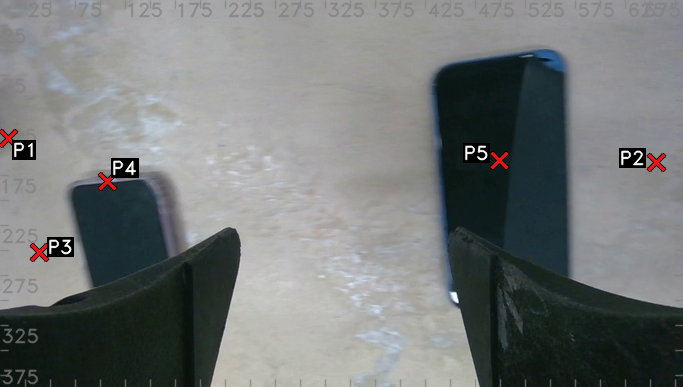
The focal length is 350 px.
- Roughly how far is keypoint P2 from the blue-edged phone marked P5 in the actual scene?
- approx 86 mm
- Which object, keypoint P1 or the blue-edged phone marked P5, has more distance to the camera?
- The farther one is keypoint P1.
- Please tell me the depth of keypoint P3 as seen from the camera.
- The depth is 267 mm.
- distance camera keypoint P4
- About 237 mm.
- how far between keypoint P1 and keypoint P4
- Roughly 87 mm in a straight line.
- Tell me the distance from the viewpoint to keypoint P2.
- The camera is 194 mm from keypoint P2.
